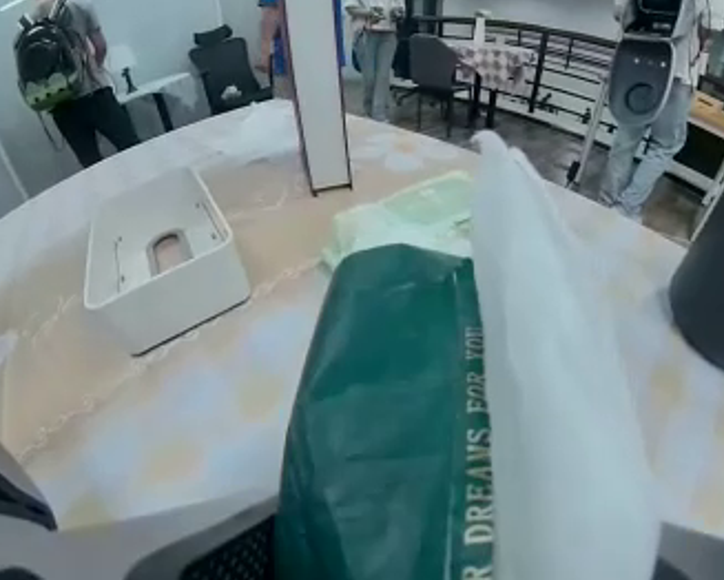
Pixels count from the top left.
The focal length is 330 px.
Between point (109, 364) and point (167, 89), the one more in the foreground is point (109, 364).
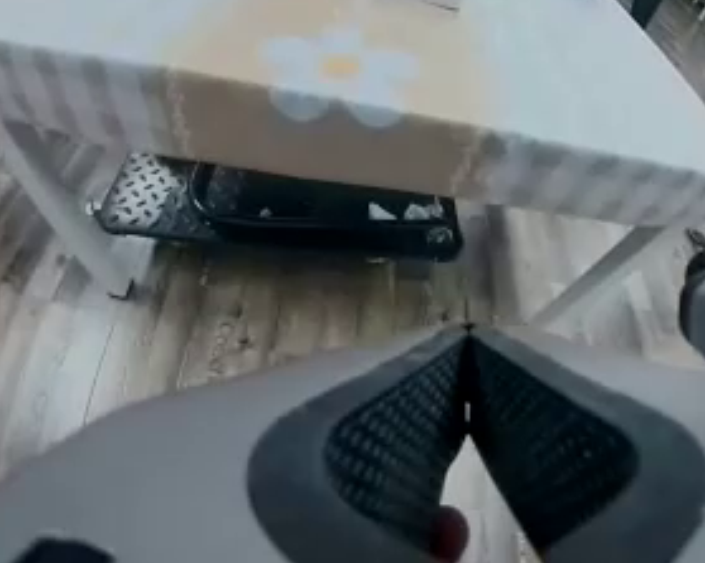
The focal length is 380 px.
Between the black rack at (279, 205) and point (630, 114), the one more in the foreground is point (630, 114).
